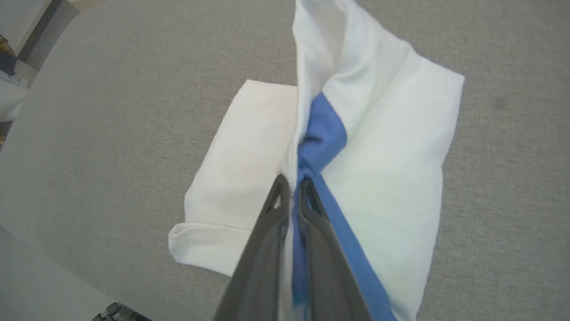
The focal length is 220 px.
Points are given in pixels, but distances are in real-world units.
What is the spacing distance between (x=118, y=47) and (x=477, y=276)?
522mm

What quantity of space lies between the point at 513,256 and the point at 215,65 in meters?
0.32

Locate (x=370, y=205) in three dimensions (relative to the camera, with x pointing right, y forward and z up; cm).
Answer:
(5.6, 14.5, -3.0)

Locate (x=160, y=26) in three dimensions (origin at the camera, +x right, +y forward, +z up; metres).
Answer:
(-0.190, 0.326, 0.204)

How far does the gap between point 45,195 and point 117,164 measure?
0.16 metres

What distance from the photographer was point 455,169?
0.550 ft

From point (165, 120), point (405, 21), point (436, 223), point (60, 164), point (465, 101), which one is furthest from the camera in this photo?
point (60, 164)

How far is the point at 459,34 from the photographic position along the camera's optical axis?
0.656 ft

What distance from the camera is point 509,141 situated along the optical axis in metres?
0.16

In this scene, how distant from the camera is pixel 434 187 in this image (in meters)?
0.15

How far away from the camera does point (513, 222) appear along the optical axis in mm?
150

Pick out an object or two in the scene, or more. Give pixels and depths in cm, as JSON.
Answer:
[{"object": "garment", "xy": [392, 156], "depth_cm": 14.6}]

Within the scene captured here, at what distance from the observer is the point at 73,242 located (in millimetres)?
272

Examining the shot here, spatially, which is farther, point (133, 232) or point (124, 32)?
point (124, 32)

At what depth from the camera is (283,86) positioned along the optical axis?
0.732 ft

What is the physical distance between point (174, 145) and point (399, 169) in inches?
8.89

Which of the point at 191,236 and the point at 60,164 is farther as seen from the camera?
the point at 60,164

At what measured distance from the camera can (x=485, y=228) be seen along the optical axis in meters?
0.15
